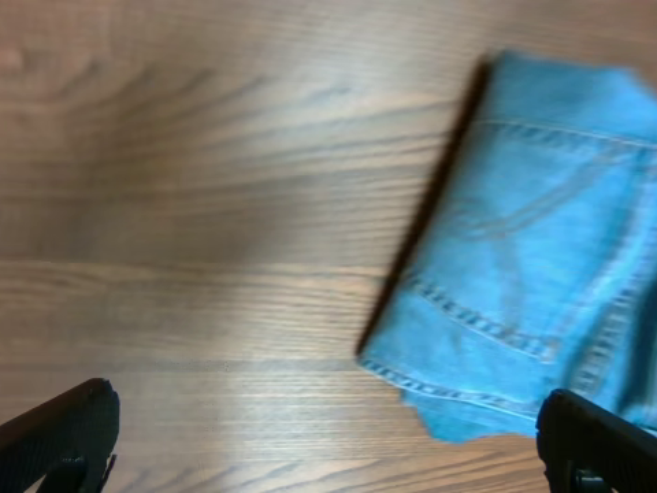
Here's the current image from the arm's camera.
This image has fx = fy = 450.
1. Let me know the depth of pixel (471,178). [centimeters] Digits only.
26.7
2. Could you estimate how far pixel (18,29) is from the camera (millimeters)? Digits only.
244
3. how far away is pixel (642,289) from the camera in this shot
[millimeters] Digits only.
297
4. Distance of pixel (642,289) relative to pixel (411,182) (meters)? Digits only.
0.173
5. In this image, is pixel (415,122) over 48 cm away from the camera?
no
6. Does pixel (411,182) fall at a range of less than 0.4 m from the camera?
yes
